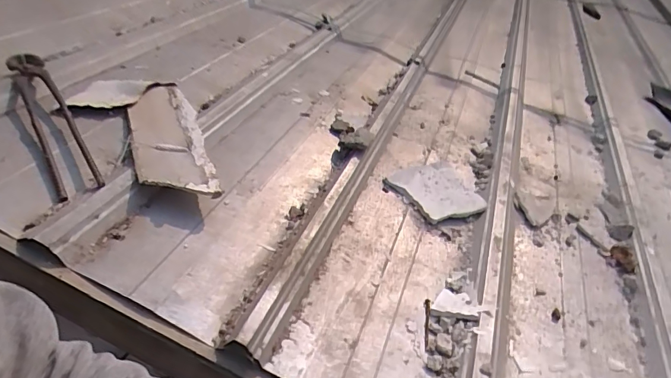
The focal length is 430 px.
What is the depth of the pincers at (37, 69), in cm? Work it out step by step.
Endpoints: (10, 56), (66, 201)
Actual size: about 22.2 cm
Apparent size = sqrt((66 - 10)^2 + (201 - 56)^2) = 155 px
Depth = focal length * actual size / apparent size = 430 * 22.2 / 155 = 61.6 cm
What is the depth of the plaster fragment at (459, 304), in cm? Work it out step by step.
Endpoints: (431, 303), (489, 311)
Actual size: about 8.1 cm
Apparent size = sqrt((489 - 431)^2 + (311 - 303)^2) = 59 px
Depth = focal length * actual size / apparent size = 430 * 8.1 / 59 = 59.0 cm
